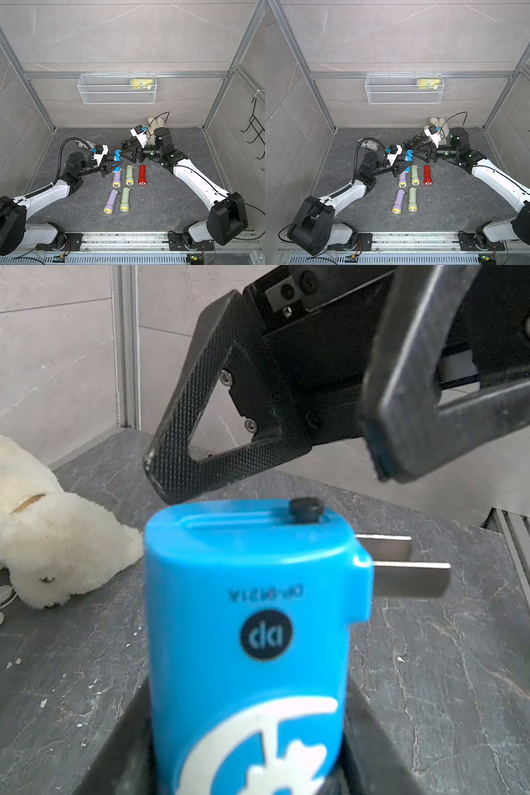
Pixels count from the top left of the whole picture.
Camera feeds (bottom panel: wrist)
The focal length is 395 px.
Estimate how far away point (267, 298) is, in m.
0.145
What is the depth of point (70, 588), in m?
0.390
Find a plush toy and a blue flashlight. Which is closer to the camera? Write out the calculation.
Plush toy: at (2, 515), depth: about 40.0 cm
Blue flashlight: at (246, 637), depth: about 6.0 cm
Compare the depths: 6.0 < 40.0
Answer: blue flashlight
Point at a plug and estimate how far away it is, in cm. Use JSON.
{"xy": [405, 564], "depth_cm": 9.1}
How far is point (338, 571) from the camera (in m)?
0.062
